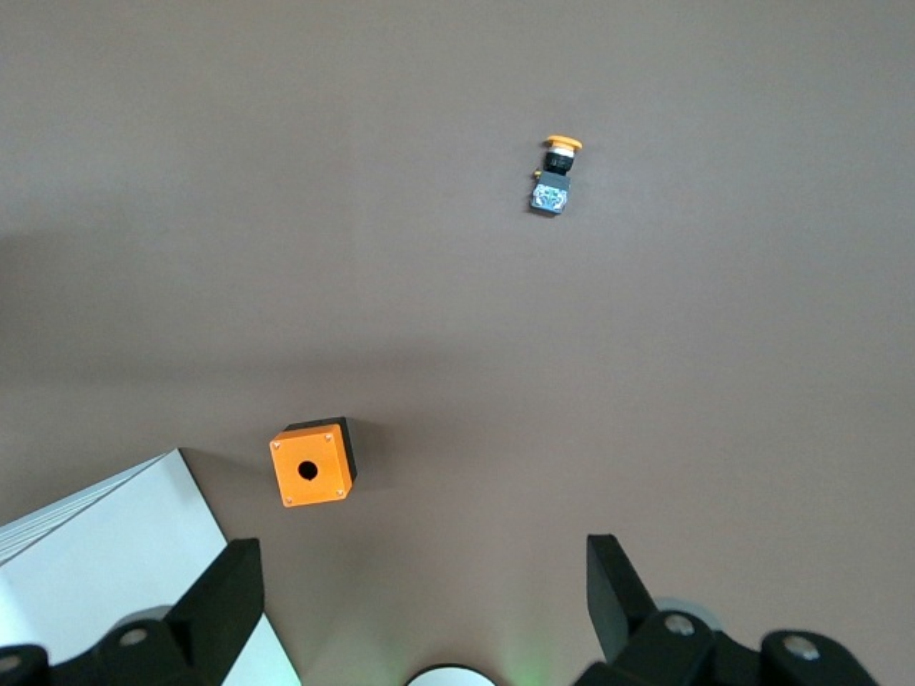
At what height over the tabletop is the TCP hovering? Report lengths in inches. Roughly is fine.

around 19 inches

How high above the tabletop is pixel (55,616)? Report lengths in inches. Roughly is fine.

around 10 inches

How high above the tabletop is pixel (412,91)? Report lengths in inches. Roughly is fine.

around 0 inches

